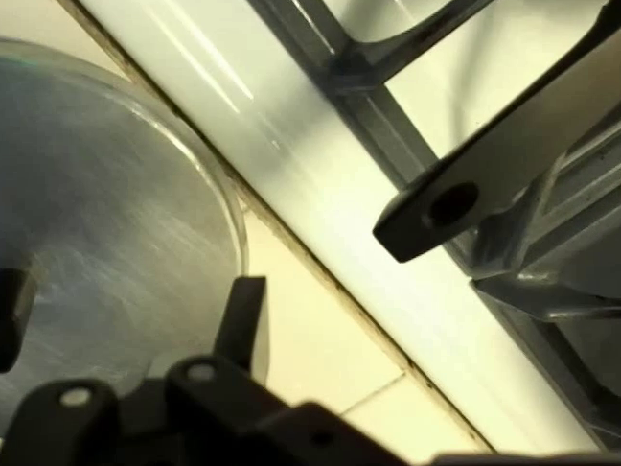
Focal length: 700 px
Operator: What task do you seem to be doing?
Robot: I seem to be handling a clear round lid beside a stove.
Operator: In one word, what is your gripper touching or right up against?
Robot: Lid
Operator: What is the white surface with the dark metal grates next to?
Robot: A tiled counter
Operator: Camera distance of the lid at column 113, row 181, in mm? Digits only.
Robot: 228
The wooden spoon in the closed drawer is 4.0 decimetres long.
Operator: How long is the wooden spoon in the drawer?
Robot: 4.0 decimetres
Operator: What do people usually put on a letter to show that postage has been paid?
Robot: A stamp
